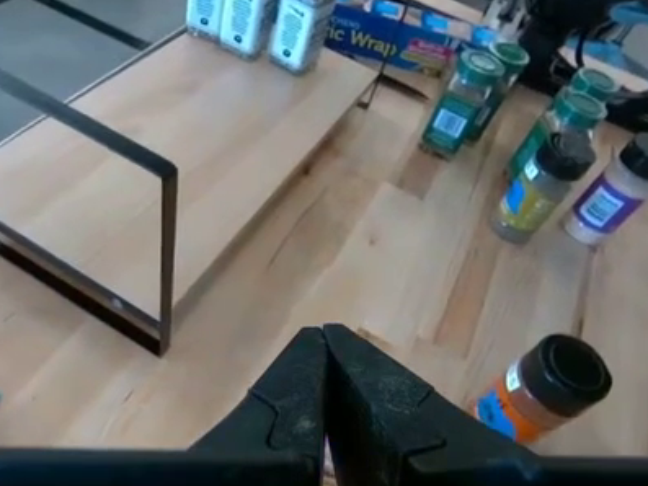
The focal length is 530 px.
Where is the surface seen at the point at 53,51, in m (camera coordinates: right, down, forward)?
(-0.993, -0.704, 1.850)

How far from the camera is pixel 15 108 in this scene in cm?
161.6

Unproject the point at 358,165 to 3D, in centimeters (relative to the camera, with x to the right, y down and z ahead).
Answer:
(3.4, -8.0, 56.1)

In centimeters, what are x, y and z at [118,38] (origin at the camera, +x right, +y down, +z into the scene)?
(-80.4, -80.0, 200.1)

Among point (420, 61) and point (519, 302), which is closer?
point (519, 302)

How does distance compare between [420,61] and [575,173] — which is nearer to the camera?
[575,173]

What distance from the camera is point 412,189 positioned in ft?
1.82

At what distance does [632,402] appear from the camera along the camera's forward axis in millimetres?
448

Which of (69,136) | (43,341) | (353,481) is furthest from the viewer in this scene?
(69,136)

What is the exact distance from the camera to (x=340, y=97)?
55.4 cm

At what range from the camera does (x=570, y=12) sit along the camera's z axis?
0.69 m

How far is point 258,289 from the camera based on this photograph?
1.395 feet

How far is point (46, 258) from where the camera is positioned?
343 mm

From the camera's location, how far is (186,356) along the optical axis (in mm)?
369

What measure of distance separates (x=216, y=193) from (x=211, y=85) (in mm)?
146

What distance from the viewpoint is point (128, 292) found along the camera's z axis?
1.113ft

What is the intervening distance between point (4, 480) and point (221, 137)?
45.3 centimetres

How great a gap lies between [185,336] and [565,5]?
1.994ft

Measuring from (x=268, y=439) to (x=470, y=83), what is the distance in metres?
0.54

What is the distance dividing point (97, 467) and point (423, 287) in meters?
0.45

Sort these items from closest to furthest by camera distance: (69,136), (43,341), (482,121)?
(43,341), (69,136), (482,121)

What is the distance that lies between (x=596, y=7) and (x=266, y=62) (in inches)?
15.76

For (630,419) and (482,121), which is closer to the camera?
(630,419)
